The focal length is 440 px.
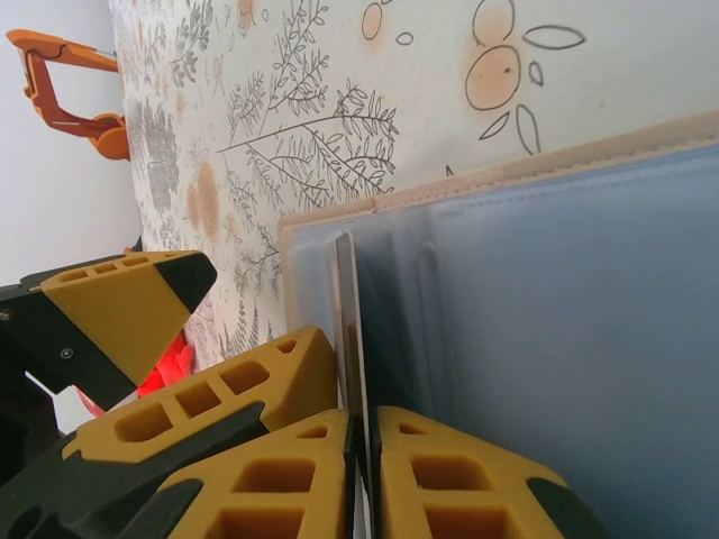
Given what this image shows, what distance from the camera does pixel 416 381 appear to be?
0.352ft

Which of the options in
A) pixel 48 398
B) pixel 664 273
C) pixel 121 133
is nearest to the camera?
pixel 664 273

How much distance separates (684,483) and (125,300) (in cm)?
18.7

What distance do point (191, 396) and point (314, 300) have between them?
0.190 feet

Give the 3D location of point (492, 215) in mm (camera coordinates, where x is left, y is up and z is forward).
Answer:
(-25, 10, 83)

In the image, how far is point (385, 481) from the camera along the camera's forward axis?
2.49 inches

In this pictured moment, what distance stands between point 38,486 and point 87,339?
10.9 cm

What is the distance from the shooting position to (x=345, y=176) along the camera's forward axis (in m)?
0.128

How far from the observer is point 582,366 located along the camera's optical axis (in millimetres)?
72

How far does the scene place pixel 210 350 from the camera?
0.316m

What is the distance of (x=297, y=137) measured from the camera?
0.151 metres

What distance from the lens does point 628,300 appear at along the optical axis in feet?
0.213

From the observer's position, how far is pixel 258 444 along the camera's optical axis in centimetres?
7.4

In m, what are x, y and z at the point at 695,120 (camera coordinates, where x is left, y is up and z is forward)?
(-0.043, 0.019, 0.056)

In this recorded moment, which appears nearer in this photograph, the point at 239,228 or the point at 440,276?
the point at 440,276

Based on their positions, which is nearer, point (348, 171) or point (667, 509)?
point (667, 509)

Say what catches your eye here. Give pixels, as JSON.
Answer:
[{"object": "thin card", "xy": [347, 314]}]

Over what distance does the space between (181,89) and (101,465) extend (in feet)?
0.841
